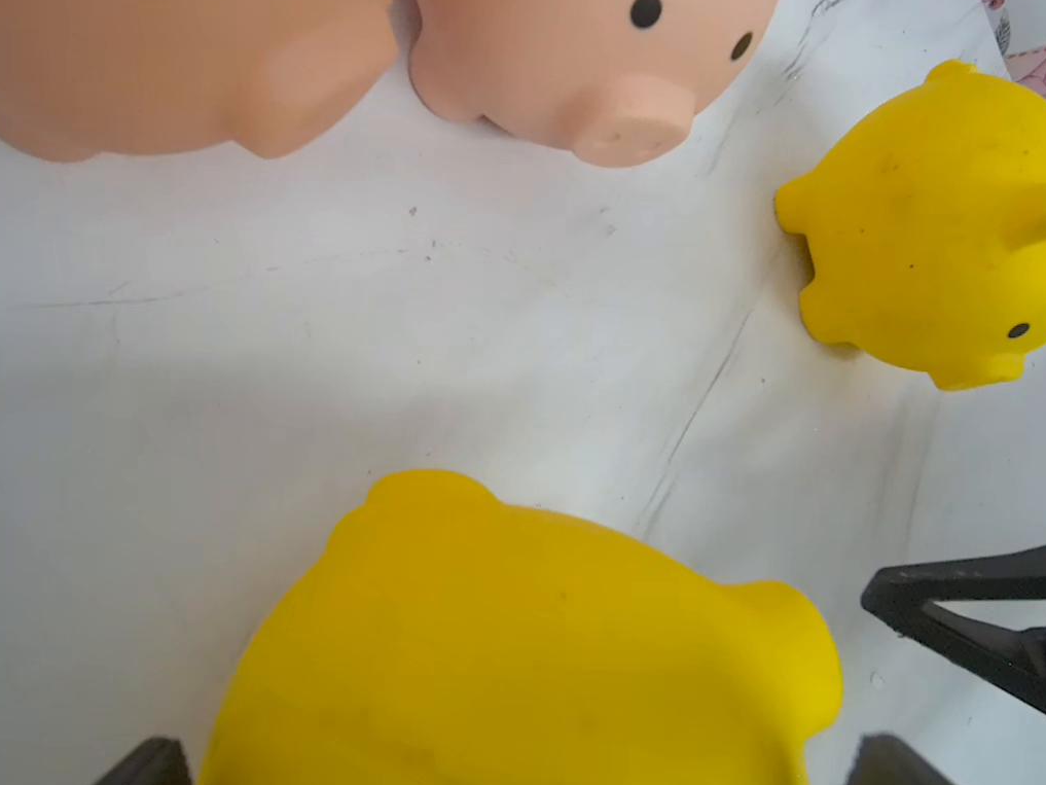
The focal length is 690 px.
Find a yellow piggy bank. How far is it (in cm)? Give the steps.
Pixel: (954, 220)
Opposite edges: (861, 122), (1031, 349)
Size in pixels = √((1031 − 861)² + (349 − 122)²) = 284 px
True size ≈ 10.5 cm
Distance from the camera = focal length × true size / size in pixels = 690 × 10.5 / 284 = 25.5 cm
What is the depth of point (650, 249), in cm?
25.9
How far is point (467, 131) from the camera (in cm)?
22.1
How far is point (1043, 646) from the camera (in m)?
0.197
